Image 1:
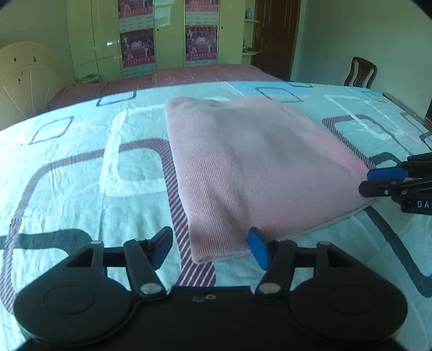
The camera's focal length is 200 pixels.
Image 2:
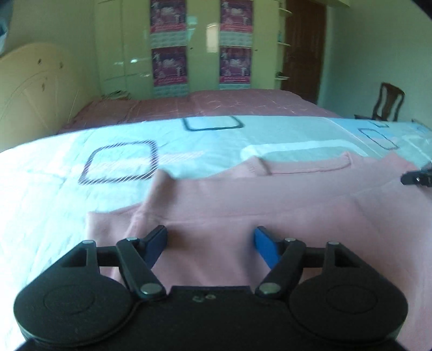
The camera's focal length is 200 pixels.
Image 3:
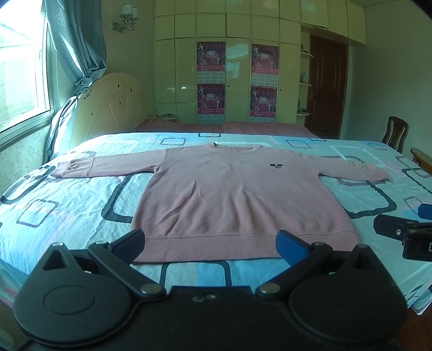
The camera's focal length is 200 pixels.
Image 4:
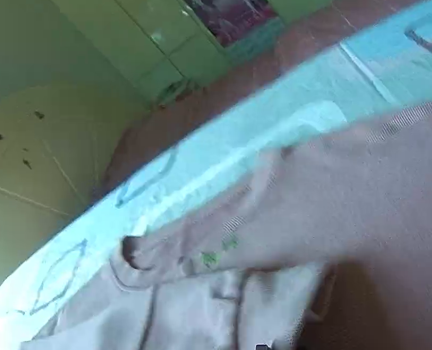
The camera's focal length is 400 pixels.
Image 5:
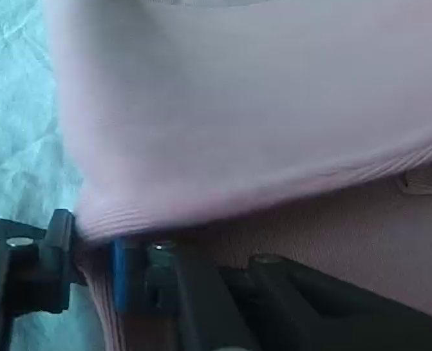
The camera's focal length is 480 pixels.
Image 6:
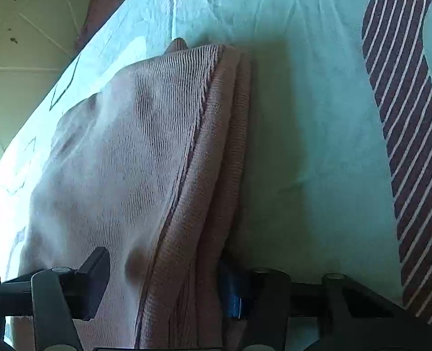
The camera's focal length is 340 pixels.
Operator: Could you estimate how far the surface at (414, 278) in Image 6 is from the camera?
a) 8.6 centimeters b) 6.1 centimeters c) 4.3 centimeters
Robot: a) 8.6 centimeters
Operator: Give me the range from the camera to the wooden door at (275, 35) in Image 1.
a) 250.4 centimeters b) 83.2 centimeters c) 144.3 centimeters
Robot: a) 250.4 centimeters
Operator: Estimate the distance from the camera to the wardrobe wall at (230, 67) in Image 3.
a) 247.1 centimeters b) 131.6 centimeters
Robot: a) 247.1 centimeters
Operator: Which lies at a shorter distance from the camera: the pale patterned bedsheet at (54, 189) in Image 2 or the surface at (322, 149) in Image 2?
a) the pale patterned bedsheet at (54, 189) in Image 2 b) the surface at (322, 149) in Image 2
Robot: a) the pale patterned bedsheet at (54, 189) in Image 2
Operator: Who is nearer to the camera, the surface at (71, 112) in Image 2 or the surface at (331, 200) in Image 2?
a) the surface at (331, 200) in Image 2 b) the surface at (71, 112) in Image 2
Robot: a) the surface at (331, 200) in Image 2
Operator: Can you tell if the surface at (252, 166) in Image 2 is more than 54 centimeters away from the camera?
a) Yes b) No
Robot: b) No
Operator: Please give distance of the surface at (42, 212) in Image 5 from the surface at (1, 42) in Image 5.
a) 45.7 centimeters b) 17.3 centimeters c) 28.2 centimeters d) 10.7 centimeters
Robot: d) 10.7 centimeters
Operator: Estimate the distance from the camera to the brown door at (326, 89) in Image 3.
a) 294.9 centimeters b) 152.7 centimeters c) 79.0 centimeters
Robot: a) 294.9 centimeters
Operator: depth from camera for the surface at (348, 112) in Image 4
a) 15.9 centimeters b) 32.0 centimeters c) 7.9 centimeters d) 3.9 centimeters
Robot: b) 32.0 centimeters
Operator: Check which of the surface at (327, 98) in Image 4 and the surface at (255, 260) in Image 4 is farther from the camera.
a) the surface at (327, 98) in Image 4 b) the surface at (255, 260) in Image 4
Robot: a) the surface at (327, 98) in Image 4
